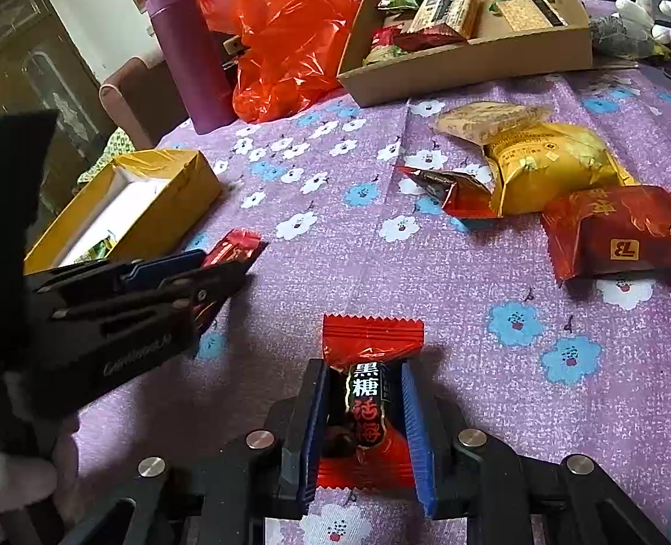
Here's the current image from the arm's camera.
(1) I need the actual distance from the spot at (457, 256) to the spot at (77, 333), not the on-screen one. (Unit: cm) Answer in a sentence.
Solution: The straight-line distance between the spot at (457, 256) and the spot at (77, 333) is 16 cm.
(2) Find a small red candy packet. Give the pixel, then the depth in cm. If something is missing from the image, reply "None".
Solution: (368, 402), 11 cm
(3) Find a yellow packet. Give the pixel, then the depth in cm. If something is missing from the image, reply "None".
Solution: (548, 166), 14 cm
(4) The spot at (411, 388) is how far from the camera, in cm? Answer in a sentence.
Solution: The camera depth at the spot at (411, 388) is 10 cm.
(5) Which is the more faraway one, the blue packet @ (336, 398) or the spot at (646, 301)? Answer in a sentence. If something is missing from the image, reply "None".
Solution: None
